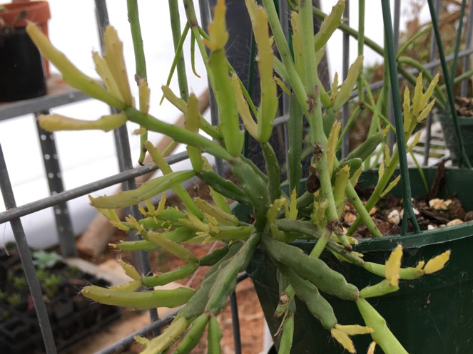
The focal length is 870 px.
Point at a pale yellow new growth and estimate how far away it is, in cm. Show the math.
Pixel: (80, 123)
Edges: (39, 123), (125, 122)
Apparent size = √((125 - 39)² + (123 - 122)²) = 86 px
Physical size ≈ 3.6 cm
Distance = focal length × physical size / apparent size = 870 × 3.6 / 86 = 36.4 cm
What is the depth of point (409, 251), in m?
0.458
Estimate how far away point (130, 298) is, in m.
0.416
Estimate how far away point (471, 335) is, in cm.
51.8
